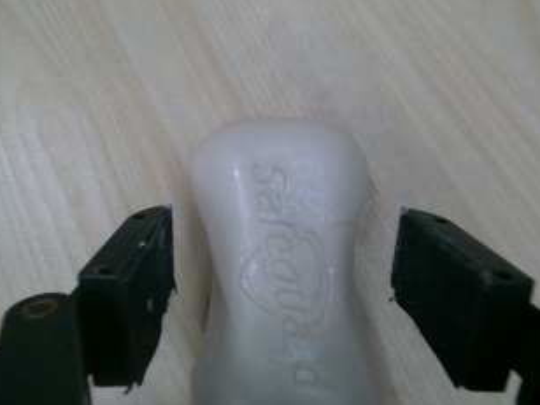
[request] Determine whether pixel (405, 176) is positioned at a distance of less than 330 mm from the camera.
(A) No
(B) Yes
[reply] B
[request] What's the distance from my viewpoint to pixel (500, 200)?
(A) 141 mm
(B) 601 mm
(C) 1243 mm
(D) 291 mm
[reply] A
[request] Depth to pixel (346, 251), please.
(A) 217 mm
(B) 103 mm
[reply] B
